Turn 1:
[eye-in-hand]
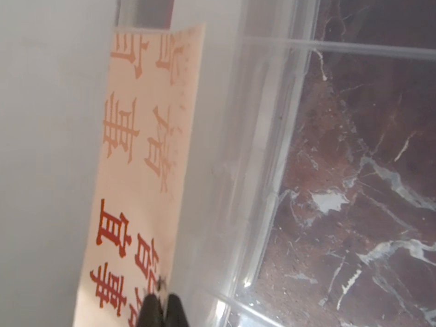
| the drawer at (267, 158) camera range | 25 cm |
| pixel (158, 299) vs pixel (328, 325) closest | pixel (158, 299) |
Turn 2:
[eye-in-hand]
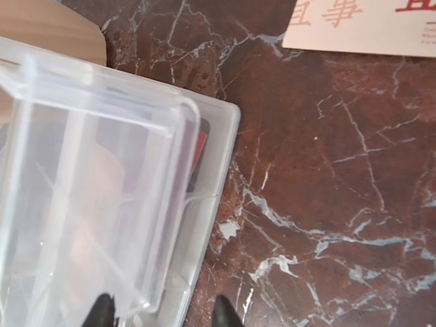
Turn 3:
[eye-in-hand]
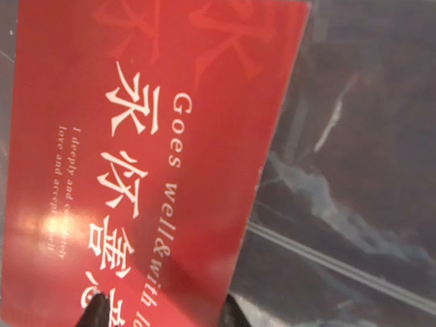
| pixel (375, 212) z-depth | 9 cm |
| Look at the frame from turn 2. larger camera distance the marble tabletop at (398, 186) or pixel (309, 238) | pixel (309, 238) |
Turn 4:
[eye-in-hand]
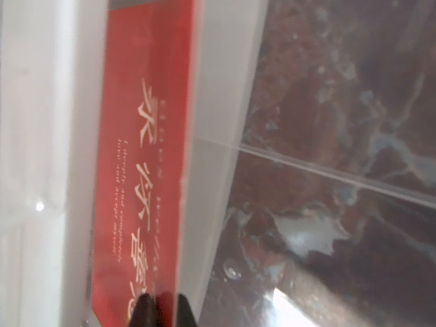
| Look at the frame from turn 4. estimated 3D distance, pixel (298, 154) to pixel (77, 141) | 7 cm |
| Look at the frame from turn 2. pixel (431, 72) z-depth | 19 cm |
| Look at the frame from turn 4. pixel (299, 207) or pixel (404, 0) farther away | pixel (299, 207) |
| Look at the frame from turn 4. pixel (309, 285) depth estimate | 11 cm |
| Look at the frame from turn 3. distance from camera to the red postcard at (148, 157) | 9 cm |
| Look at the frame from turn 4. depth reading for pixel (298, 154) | 11 cm |
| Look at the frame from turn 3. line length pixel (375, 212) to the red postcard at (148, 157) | 6 cm |
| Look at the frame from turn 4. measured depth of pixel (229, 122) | 11 cm |
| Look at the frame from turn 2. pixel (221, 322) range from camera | 9 cm |
